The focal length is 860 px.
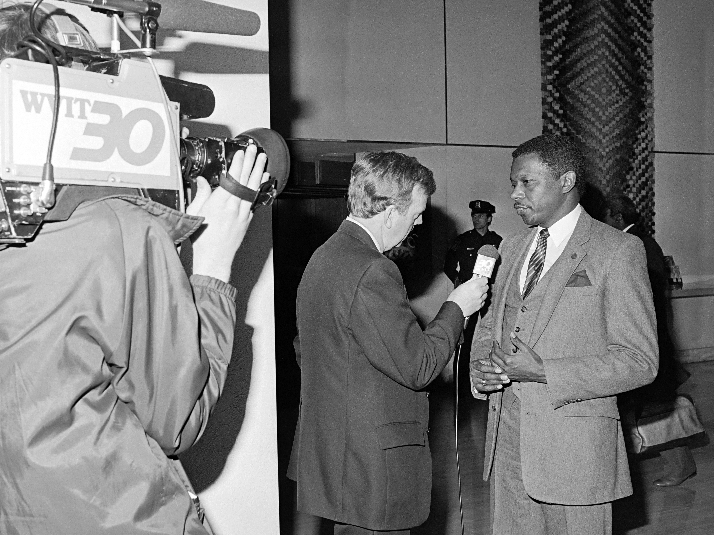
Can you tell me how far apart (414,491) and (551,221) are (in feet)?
2.76

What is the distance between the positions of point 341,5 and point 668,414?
14.8 feet

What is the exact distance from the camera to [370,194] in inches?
89.5

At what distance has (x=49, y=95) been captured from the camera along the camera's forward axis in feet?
3.60

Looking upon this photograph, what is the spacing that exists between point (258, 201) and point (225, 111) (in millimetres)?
1138

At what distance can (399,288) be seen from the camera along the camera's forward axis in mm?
2214

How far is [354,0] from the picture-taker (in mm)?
7443

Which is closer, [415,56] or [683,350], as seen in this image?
[415,56]

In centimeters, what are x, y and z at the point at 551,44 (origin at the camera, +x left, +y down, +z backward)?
(-197, -226, -874)

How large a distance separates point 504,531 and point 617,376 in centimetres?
57

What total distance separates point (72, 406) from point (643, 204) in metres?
9.01

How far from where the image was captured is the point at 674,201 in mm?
9702

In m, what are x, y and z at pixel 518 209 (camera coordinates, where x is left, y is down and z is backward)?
(-0.46, -0.17, -2.45)

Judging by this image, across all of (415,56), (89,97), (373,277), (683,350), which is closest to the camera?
(89,97)

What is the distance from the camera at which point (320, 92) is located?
23.9ft

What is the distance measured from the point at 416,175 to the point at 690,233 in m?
8.42

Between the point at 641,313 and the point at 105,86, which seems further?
the point at 641,313

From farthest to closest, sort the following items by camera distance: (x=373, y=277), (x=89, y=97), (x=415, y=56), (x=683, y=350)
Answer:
(x=683, y=350)
(x=415, y=56)
(x=373, y=277)
(x=89, y=97)

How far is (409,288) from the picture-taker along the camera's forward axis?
26.3ft

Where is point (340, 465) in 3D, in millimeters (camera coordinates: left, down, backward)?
(44, 518, -2240)

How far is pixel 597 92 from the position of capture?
8.99 m

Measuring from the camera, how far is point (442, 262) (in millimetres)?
8147

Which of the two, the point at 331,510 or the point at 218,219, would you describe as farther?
the point at 331,510
